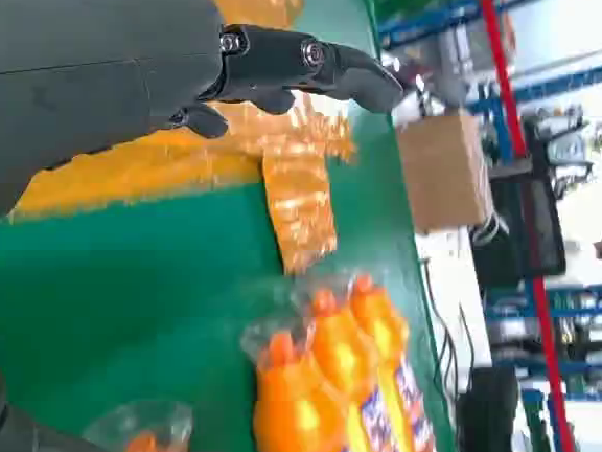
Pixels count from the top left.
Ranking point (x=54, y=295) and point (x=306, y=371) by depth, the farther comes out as point (x=306, y=371).
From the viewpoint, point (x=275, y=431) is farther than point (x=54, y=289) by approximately 10 centimetres.
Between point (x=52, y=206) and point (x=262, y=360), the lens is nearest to point (x=52, y=206).
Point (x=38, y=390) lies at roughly 22 centimetres from the camera.
